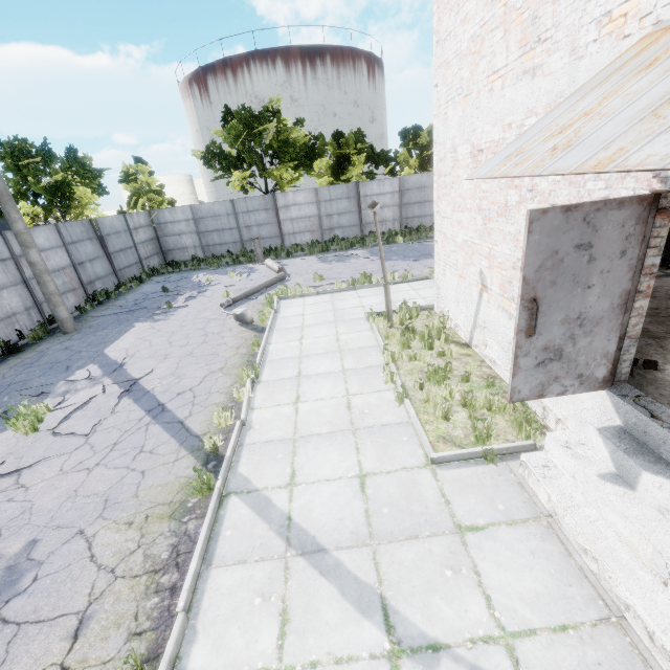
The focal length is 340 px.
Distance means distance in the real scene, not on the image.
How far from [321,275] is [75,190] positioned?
1743 centimetres

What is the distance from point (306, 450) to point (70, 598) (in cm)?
316

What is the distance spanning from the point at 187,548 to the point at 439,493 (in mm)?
3210

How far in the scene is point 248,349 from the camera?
9195mm

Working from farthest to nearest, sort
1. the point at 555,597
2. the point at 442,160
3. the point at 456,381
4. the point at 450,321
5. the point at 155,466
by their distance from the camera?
the point at 450,321 > the point at 442,160 > the point at 456,381 > the point at 155,466 > the point at 555,597

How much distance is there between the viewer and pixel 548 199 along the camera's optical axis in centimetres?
453

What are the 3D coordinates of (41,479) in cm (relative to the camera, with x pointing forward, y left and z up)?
(551, 483, -238)

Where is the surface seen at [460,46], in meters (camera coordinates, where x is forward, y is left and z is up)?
(6.33, -2.36, 5.45)

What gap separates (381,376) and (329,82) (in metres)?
87.2

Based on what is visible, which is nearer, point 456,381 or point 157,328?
point 456,381

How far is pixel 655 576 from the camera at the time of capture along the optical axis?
2965mm

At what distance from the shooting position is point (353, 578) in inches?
140

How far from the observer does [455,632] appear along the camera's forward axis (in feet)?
9.95

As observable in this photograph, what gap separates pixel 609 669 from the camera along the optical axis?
270cm

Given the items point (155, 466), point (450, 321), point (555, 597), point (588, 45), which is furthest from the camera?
point (450, 321)

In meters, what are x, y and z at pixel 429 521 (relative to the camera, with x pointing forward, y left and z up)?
(4.02, -1.14, -2.24)

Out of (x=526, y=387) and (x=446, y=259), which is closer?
(x=526, y=387)

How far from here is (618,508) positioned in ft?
10.8

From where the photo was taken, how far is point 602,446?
3.78 m

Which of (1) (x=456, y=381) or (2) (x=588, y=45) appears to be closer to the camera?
(2) (x=588, y=45)

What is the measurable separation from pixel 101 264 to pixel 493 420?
19.7 m

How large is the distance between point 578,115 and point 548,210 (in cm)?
78

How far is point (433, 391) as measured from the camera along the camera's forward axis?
19.5ft
